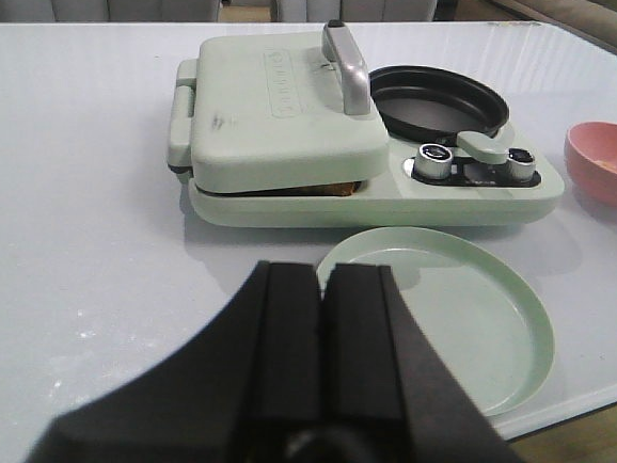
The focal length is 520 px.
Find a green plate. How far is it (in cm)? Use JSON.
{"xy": [464, 313], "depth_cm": 41.7}
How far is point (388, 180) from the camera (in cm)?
46.2
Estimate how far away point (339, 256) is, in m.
0.434
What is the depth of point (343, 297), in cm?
10.1
